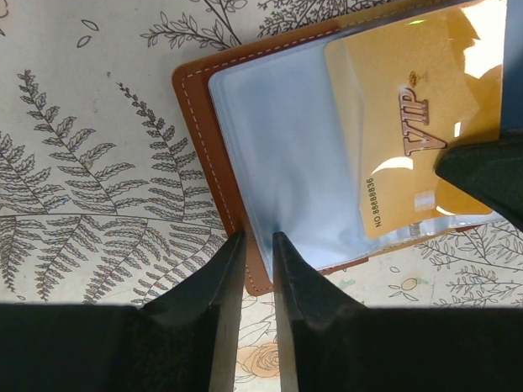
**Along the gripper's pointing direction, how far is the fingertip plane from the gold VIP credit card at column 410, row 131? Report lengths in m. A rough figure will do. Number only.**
0.02

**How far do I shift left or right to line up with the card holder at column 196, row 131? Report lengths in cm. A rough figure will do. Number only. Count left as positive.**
+2

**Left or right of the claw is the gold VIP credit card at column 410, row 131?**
right

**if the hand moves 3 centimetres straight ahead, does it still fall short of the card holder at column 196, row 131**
no

